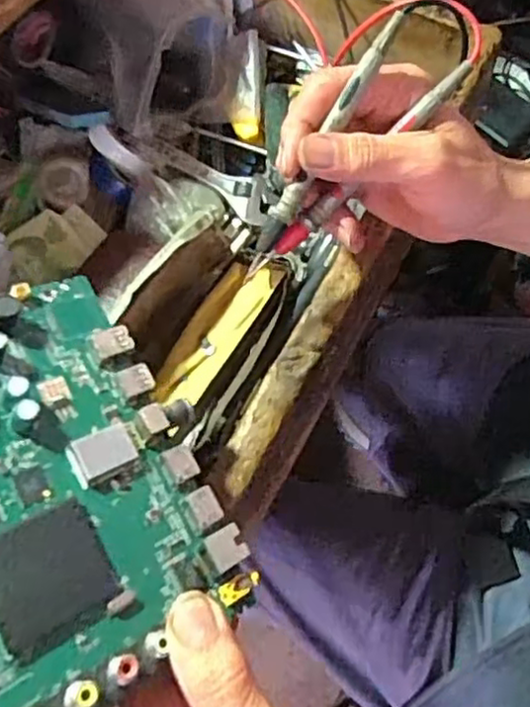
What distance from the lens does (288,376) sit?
14.04 inches

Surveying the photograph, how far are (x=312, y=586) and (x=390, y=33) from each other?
38.7 centimetres

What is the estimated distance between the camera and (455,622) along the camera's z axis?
1.549 feet

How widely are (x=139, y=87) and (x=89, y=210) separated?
0.312ft

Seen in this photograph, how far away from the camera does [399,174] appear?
30.3 centimetres

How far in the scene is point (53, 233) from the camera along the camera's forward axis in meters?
0.485

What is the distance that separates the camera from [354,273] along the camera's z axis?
0.370 metres

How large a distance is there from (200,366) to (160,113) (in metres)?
0.195

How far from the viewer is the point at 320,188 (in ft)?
1.050

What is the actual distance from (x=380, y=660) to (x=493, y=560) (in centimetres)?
10.3

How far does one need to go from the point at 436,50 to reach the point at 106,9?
247mm

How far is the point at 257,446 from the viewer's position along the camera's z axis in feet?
1.131

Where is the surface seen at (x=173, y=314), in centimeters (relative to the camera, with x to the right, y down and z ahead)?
(-5.9, -3.0, 46.8)

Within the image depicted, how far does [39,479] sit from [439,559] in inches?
11.95

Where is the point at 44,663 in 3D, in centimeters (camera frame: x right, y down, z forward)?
(-7.3, 10.3, 26.9)

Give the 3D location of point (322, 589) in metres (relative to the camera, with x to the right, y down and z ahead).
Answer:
(0.045, 0.161, 0.521)

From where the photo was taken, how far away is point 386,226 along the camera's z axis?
376mm

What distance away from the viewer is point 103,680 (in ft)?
0.862
